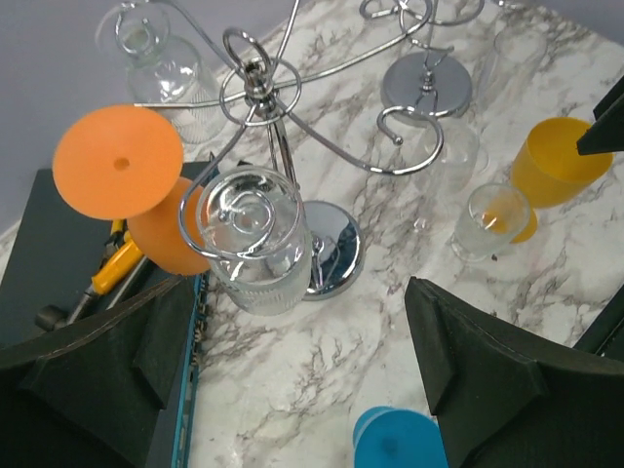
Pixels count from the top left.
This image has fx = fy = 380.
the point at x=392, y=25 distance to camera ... 0.705 m
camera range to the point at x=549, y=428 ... 0.063 m
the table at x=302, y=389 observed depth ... 0.487 m
